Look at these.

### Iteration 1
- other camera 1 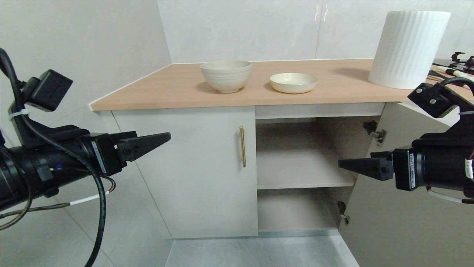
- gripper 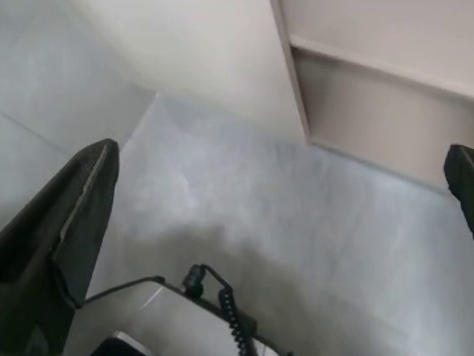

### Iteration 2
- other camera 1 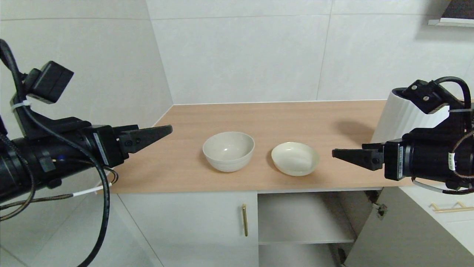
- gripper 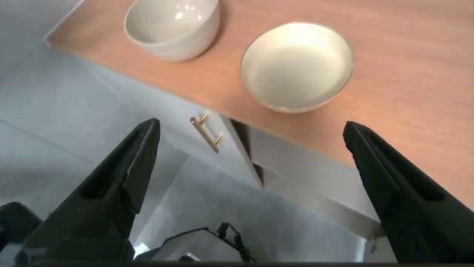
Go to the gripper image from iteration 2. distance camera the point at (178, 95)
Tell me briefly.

Roughly 39.9 centimetres from the viewpoint.

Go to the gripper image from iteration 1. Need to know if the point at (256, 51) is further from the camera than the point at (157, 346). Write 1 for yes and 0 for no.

0

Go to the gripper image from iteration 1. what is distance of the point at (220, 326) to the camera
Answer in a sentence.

I'd say 76.6 centimetres.

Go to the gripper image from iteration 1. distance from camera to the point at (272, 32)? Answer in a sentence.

The depth is 47.3 centimetres.

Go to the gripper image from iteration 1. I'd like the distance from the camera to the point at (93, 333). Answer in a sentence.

It's about 78.5 centimetres away.

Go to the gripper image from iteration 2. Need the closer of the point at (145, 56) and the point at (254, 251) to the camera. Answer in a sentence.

Pretty sure it's the point at (145, 56).

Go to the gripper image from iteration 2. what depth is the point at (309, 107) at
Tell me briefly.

Roughly 29.2 centimetres.

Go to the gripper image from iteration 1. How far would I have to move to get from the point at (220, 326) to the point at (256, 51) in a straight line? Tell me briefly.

Estimated: 48.3 centimetres.

